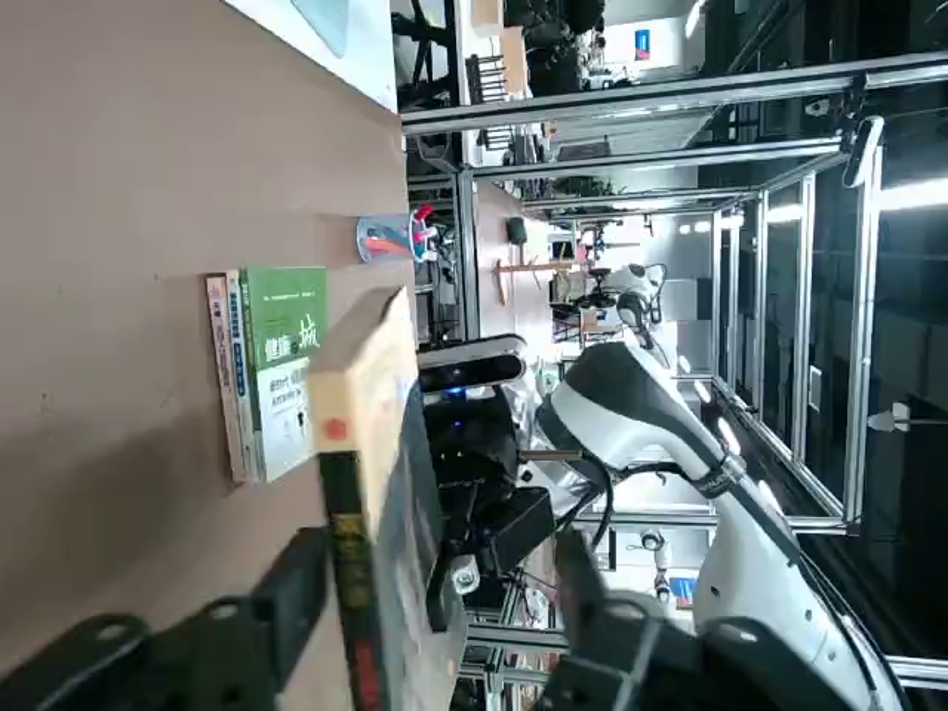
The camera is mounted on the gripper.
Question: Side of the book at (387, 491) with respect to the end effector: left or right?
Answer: It's left for the book at (387, 491).

